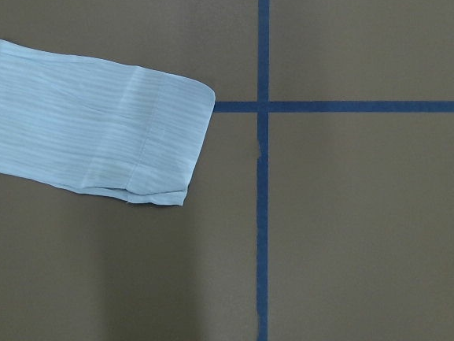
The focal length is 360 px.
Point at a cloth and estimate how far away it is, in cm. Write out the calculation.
Pixel: (83, 124)
Edges: (59, 187), (87, 57)
Span in the image = sqrt((87 - 59)**2 + (187 - 57)**2) = 133 px
Physical span ~ 12.1 cm
Depth = focal length * physical span / span in the image = 360 * 12.1 / 133 = 32.8 cm
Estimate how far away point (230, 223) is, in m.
0.324
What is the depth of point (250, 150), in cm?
32.5
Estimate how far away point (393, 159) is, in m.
0.320
